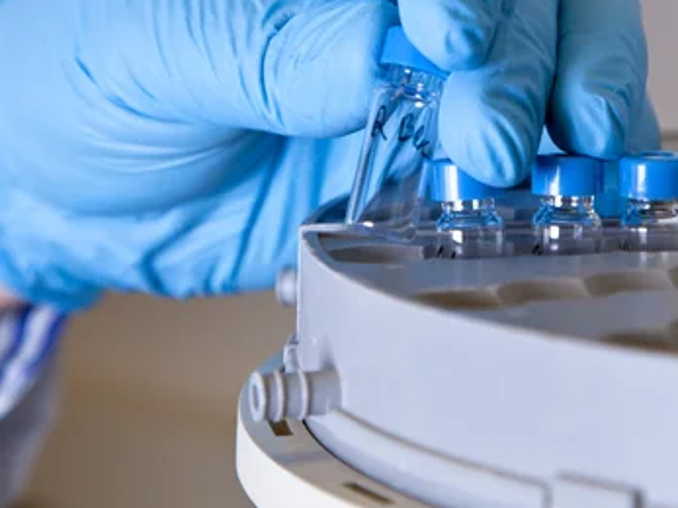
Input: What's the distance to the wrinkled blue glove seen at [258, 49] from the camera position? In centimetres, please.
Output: 31.7 cm.
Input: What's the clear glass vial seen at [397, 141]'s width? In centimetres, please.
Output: 1.1 cm.
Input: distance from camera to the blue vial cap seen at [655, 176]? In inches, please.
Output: 10.7 in.
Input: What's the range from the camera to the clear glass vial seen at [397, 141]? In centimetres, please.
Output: 30.4 cm.
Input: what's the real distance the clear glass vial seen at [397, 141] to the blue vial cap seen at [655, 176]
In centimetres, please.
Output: 4.9 cm.
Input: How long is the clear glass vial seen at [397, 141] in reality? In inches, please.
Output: 1.2 in.
